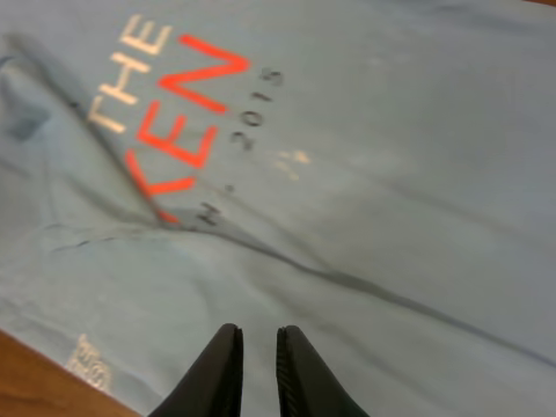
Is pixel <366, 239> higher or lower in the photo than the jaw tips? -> higher
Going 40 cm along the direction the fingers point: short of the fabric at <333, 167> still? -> nope
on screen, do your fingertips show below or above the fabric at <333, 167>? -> below
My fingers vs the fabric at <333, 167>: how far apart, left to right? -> 4.7 cm to the right
